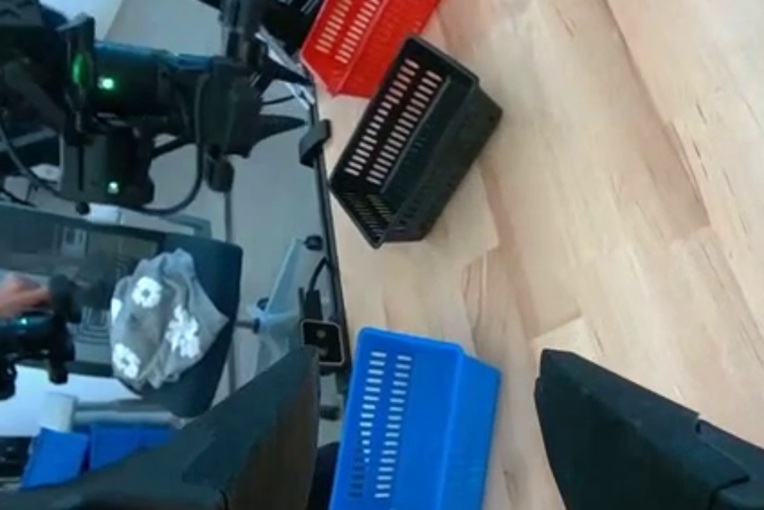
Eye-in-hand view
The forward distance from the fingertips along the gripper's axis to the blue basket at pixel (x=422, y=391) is 31 cm.
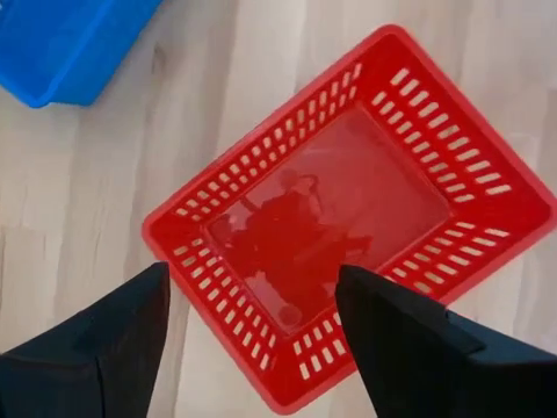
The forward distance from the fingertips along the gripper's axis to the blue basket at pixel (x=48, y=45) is 18 cm.
